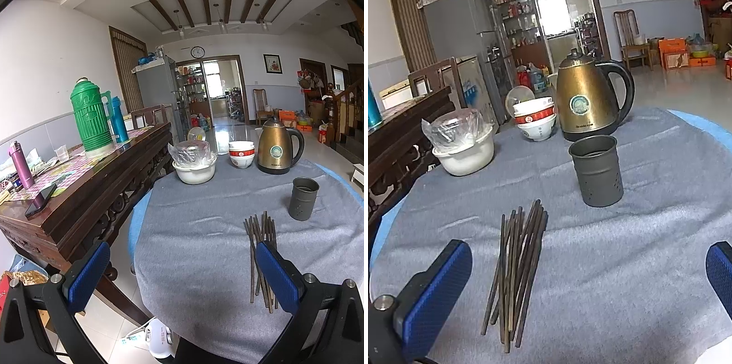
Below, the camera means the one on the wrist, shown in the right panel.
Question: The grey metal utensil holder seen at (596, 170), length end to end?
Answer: 12.5 cm

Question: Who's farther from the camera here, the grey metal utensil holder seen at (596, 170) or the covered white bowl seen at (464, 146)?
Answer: The covered white bowl

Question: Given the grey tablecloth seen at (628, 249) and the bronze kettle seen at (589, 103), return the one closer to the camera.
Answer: The grey tablecloth

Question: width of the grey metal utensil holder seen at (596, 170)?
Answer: 7.1 cm

